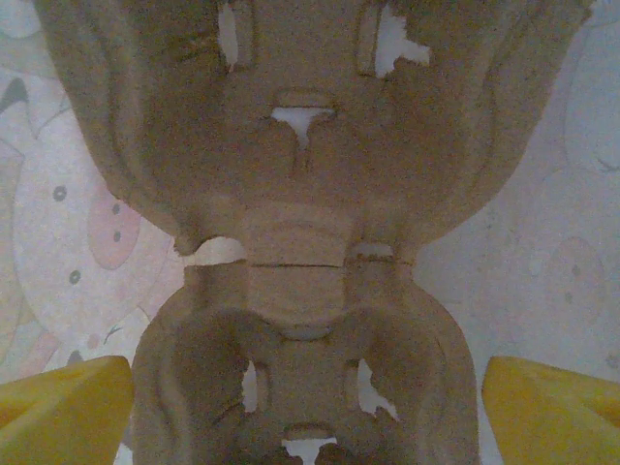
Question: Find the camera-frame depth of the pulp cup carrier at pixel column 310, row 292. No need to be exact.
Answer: Around 0.12 metres.

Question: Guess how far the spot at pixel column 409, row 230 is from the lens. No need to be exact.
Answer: Around 0.11 metres.

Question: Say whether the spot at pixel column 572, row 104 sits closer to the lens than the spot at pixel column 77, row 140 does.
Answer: Yes.

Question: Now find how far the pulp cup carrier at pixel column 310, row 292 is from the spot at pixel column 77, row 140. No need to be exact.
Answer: Around 0.11 metres.

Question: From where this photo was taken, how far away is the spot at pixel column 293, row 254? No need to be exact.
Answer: Around 0.11 metres.

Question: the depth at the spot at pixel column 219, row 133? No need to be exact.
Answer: Around 0.12 metres.

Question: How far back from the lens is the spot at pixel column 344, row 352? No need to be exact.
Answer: Around 0.16 metres.

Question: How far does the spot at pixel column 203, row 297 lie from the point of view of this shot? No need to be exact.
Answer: Around 0.12 metres.

